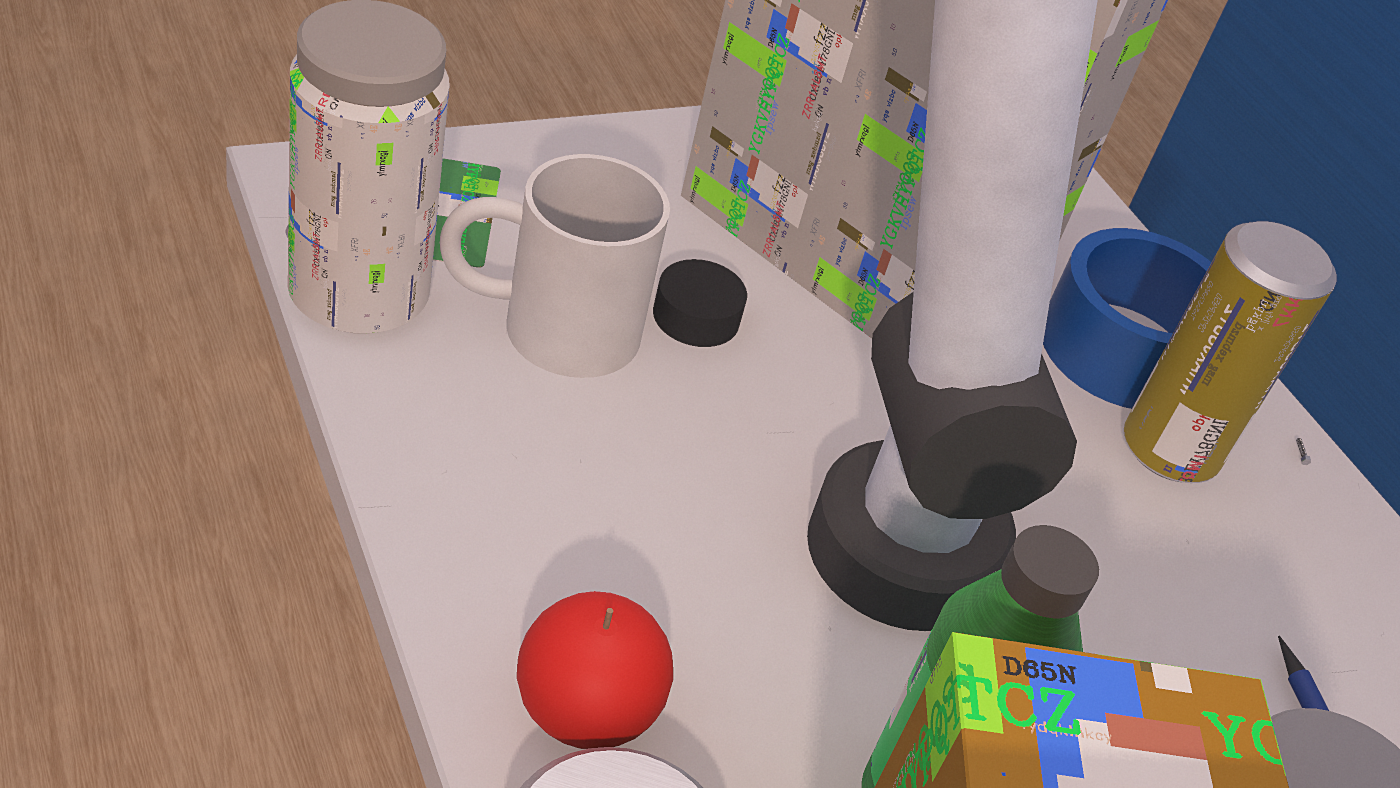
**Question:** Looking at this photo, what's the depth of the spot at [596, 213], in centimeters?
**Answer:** 78.3 centimeters

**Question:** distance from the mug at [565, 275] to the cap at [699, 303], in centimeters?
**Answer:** 9.4 centimeters

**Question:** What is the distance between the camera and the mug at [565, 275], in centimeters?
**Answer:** 72.8 centimeters

